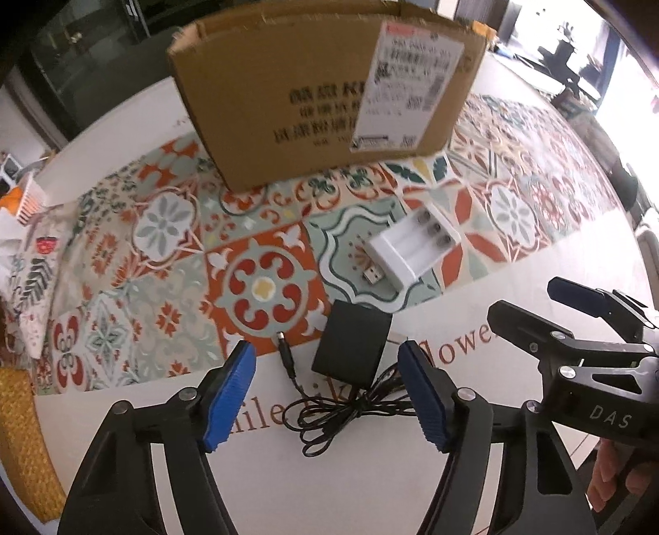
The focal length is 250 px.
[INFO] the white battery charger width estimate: 5 centimeters
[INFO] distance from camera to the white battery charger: 20 centimeters
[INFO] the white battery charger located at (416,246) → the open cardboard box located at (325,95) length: 14 centimeters
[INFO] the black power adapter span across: 4 centimeters
